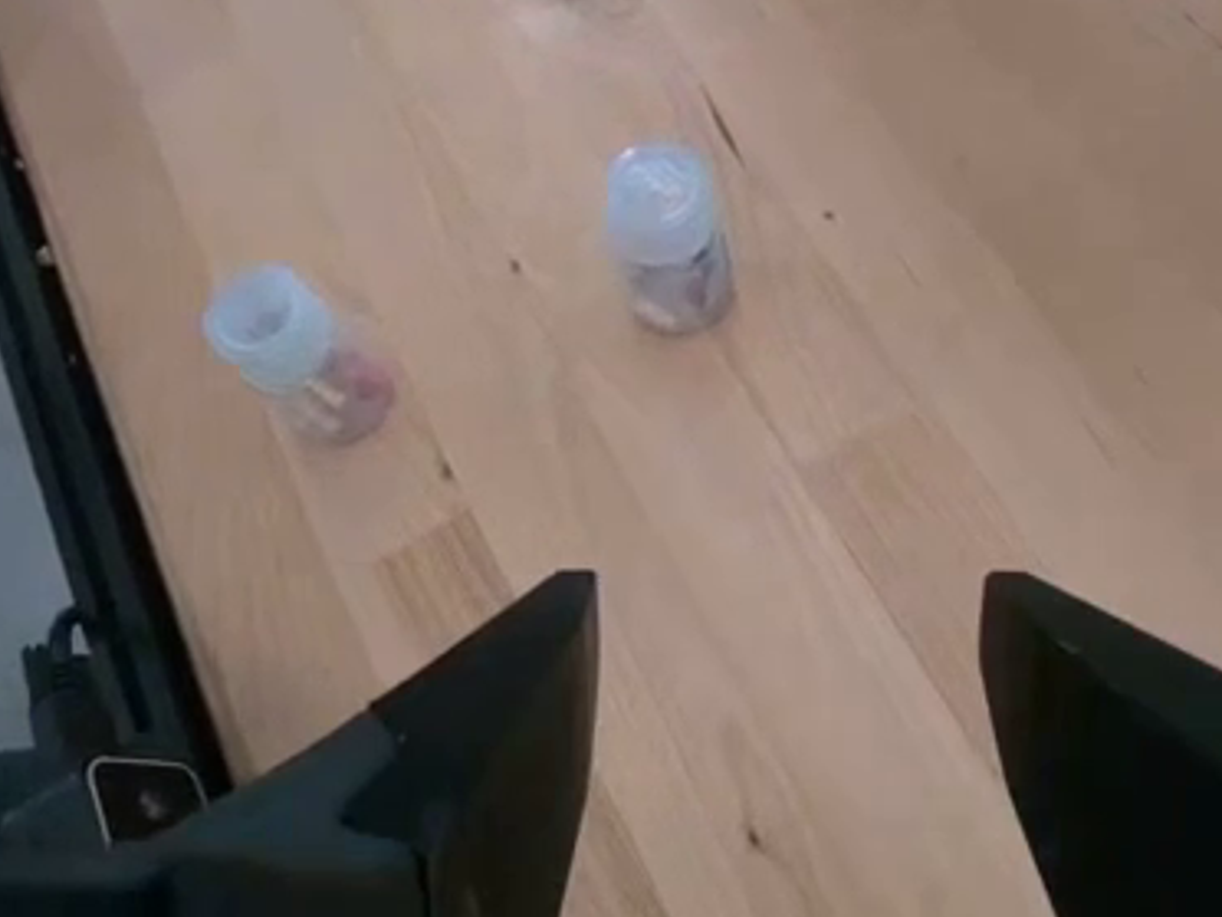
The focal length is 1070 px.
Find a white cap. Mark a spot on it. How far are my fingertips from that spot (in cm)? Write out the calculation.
Where the fingertips would meet: pixel (821, 617), depth ≈ 10.9 cm
White cap: pixel (271, 330), depth ≈ 30.0 cm
Forward = object depth − fingertip depth = 30.0 − 10.9 = 19.1 cm
Right of the fingertips ≈ -13.6 cm
Down from the fingertips ≈ -4.8 cm
Straight-line distance = √(forward² + right² + down²) = √(19.1² + (-13.6)² + (-4.8)²) = 23.9 cm
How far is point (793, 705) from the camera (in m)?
0.305
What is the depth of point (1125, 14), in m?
0.377
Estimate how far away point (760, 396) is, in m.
0.340
